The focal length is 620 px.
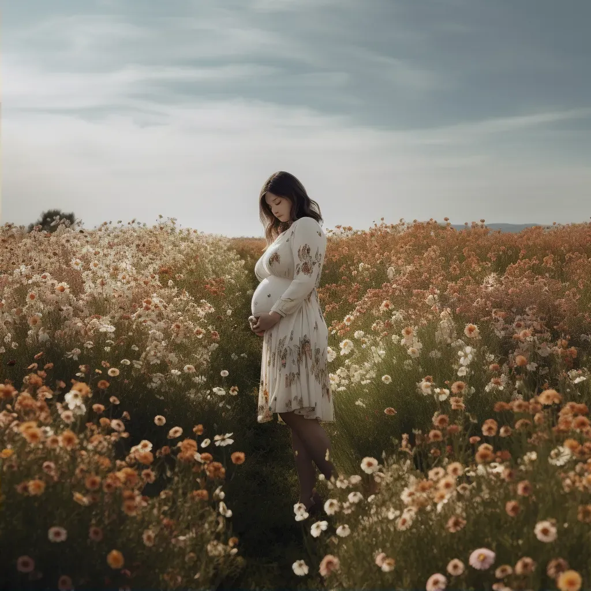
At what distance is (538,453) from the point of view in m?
2.72

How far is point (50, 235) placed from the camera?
921 cm

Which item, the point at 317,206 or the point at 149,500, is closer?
the point at 149,500

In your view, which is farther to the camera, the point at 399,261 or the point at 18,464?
the point at 399,261

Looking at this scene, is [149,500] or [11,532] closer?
[11,532]

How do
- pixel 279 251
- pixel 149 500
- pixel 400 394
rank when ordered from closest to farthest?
pixel 149 500, pixel 279 251, pixel 400 394

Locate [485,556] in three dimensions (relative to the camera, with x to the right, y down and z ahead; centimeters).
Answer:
(70, 96, 226)

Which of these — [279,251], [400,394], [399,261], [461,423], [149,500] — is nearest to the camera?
[149,500]

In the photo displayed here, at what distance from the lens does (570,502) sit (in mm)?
2502

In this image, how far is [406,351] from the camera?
18.3ft

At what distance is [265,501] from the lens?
15.3ft

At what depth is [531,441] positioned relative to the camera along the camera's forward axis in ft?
9.25

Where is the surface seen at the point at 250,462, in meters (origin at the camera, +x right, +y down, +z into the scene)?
(-0.39, 1.44, 5.31)

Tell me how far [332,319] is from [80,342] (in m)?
4.52

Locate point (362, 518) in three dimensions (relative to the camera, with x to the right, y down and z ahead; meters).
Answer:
(0.34, 1.15, 3.17)

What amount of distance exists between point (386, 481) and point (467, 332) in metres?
1.68

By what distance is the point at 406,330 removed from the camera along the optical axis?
5180 mm

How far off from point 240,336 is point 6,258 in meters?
3.28

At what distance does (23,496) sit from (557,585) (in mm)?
2037

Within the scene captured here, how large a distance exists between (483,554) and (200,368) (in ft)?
14.1

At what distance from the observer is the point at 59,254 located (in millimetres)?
7965

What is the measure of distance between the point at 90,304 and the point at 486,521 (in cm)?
475

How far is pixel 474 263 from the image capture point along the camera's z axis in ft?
28.3
